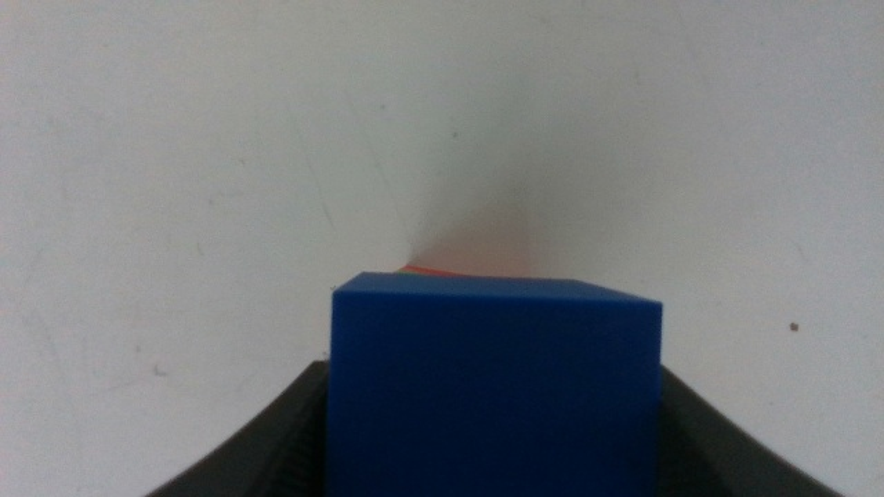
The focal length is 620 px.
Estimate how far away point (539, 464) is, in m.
0.104
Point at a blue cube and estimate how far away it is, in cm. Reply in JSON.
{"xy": [495, 370], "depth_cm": 10.5}
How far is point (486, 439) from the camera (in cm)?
10.4
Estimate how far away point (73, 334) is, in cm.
23.6
